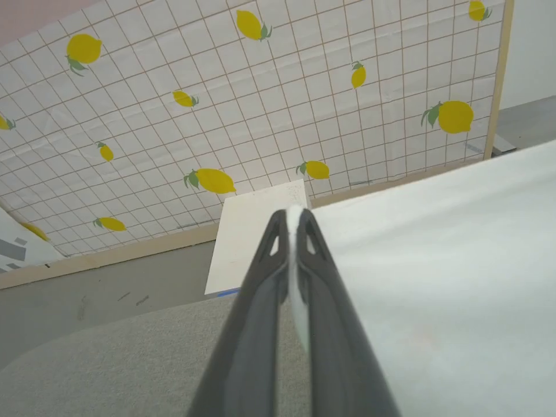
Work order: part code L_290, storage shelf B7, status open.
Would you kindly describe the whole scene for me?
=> A dark two-fingered gripper reaches in from the bottom of the view, with a white, cloth-like sheet at its tips and spreading to the right. Behind it are a small white rectangular piece and a gray textured surface. A white panel with a grid pattern and yellow lemons stands across the background.
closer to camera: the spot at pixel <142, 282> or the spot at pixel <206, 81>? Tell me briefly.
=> The spot at pixel <206, 81> is nearer the lens.
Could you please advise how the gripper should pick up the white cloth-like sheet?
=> Pinch its edge gently
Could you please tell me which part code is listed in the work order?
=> L_290
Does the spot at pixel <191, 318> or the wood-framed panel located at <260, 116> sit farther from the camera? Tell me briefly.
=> The wood-framed panel located at <260, 116> is deeper.
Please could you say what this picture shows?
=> A dark robot gripper is at the edge of a white sheet in front of a grid-patterned backdrop decorated with lemons.
